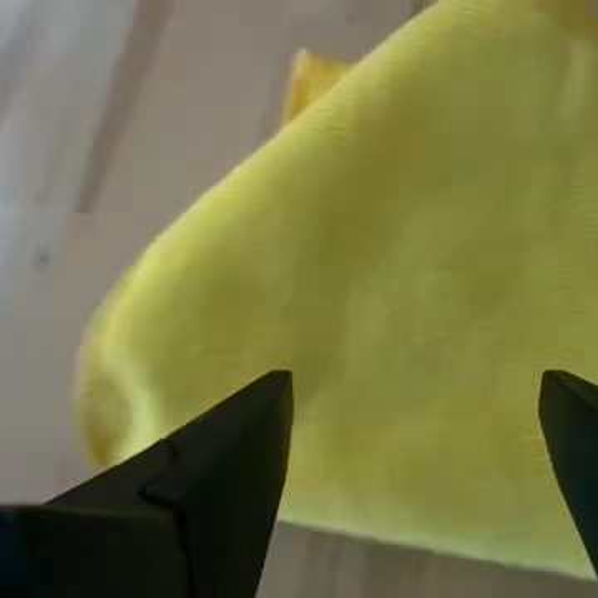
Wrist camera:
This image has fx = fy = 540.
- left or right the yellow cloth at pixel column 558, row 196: right
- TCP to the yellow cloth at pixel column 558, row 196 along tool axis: 62 mm
